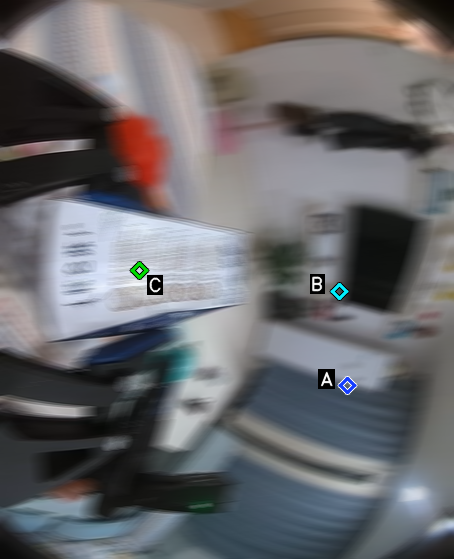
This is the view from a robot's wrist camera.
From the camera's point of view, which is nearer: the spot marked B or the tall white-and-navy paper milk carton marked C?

The tall white-and-navy paper milk carton marked C

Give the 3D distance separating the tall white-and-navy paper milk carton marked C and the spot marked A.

Approx. 293 centimetres

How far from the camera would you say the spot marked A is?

Approx. 213 centimetres

